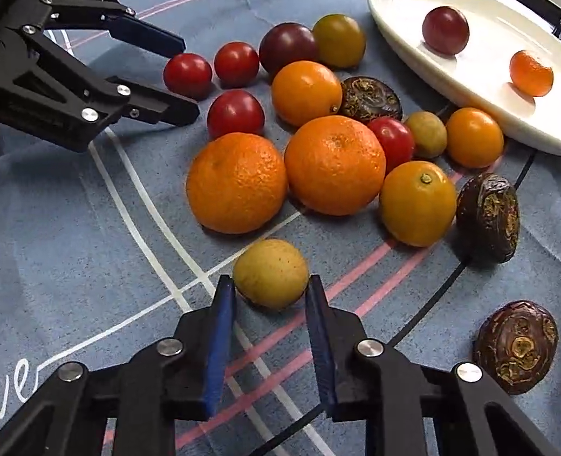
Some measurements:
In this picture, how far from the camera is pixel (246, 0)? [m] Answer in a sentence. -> In this image, the depth of pixel (246, 0) is roughly 0.257 m.
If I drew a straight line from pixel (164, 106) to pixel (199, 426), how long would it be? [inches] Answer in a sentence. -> A string stretched from pixel (164, 106) to pixel (199, 426) would measure 5.8 in.
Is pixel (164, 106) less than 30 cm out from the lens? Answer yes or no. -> Yes.
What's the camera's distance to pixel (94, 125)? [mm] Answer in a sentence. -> Along the camera's viewing axis, pixel (94, 125) is 115 mm out.
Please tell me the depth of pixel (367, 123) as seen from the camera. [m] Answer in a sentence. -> Measured from the camera, pixel (367, 123) is 0.169 m away.
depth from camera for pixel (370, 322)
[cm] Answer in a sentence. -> The camera sees pixel (370, 322) at a depth of 13.1 cm.
